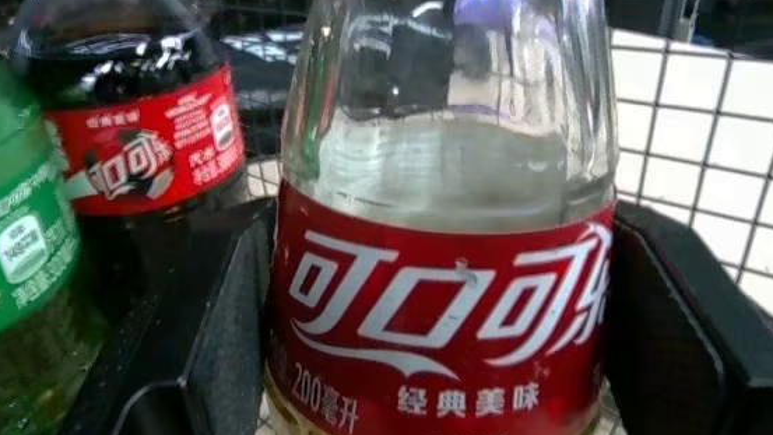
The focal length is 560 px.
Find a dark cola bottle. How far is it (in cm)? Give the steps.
Location: (129, 77)
Edge pixels: (37, 94), (204, 32)
Size in the image = √((204 - 37)² + (94 - 32)²) = 178 px
True size ≈ 4.7 cm
Depth = focal length · true size / size in the image = 560 · 4.7 / 178 = 14.8 cm
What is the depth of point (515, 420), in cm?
7.0
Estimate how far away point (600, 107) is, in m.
0.071
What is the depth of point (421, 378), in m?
0.067
